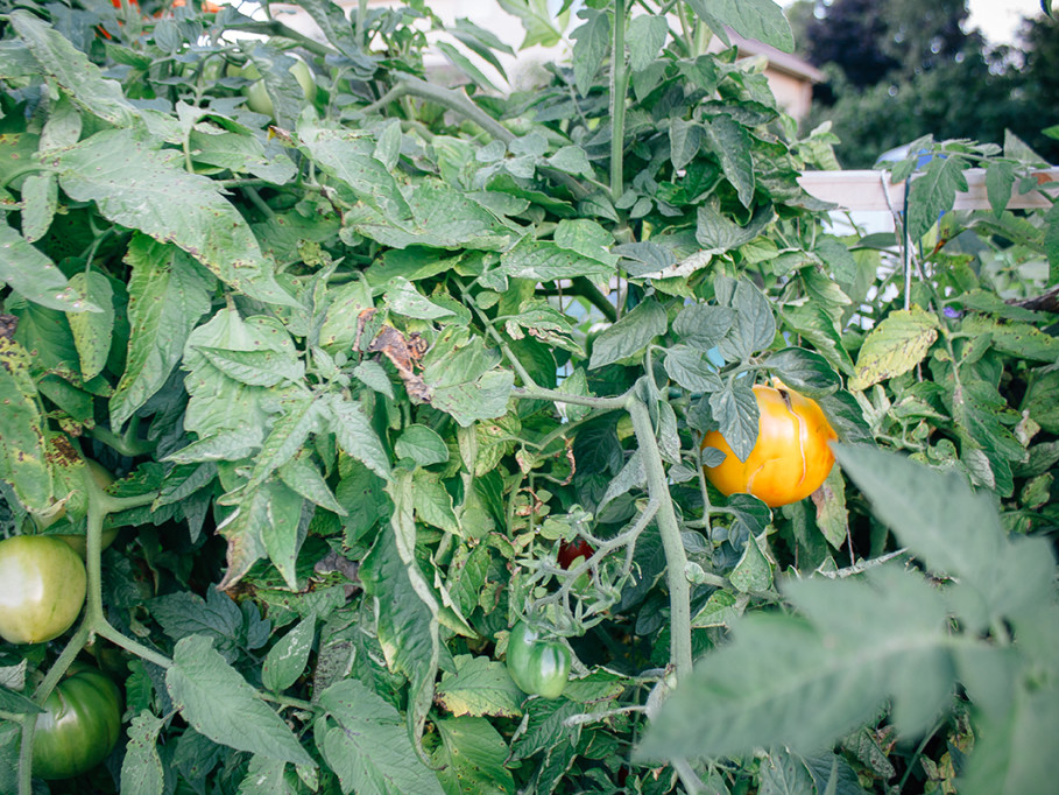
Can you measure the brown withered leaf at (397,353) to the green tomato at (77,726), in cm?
~31.1 centimetres
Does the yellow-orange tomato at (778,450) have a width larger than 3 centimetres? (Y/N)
Y
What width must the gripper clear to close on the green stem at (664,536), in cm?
About 1.1 centimetres.
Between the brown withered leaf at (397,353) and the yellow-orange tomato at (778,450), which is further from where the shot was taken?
Farther: the yellow-orange tomato
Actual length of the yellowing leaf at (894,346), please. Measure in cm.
8.0 centimetres end to end.
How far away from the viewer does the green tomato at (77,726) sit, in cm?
Its depth is about 48.8 centimetres.
